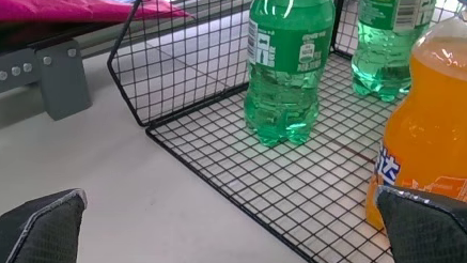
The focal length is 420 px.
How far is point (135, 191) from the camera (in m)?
0.312
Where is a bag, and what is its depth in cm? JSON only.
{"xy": [47, 0], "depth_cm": 33.4}
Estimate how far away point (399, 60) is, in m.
0.372
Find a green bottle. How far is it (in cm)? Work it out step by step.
Pixel: (288, 44)
Endpoints: (248, 36), (331, 40)
Span in pixels = √((331 − 248)² + (40 − 36)²) = 83 px
Physical span ≈ 5.9 cm
Depth = focal length × physical span / span in pixels = 420 × 5.9 / 83 = 29.9 cm
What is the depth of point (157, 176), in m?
0.325
